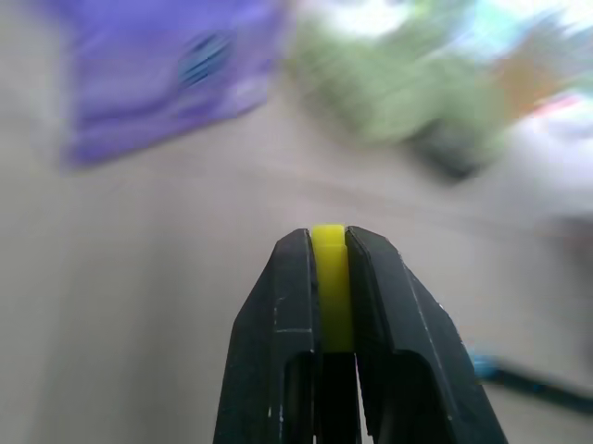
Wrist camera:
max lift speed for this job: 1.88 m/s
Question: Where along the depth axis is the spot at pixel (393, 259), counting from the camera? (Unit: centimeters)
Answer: 7.5 cm

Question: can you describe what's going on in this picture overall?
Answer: a dark gripper reaches in from the bottom, with its jaws closed around something bright and slim. behind it is a pale, blurry surface with a purple packet at the upper left and a jumble of greenish and other items at the upper right. a dark, thin object with a blue-ish end lies at the lower right.

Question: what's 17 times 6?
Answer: 17 times 6 is 102.

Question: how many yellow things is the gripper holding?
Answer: it's holding one yellow thing.

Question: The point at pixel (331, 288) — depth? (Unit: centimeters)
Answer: 7.8 cm

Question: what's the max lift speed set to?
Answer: 1.88 m/s

